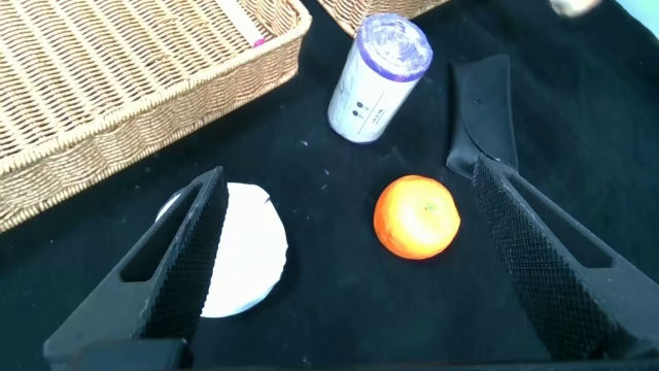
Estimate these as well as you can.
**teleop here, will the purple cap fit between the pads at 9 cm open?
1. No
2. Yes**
2. Yes

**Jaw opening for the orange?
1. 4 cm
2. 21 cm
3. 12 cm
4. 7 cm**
4. 7 cm

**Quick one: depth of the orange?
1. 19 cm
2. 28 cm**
2. 28 cm

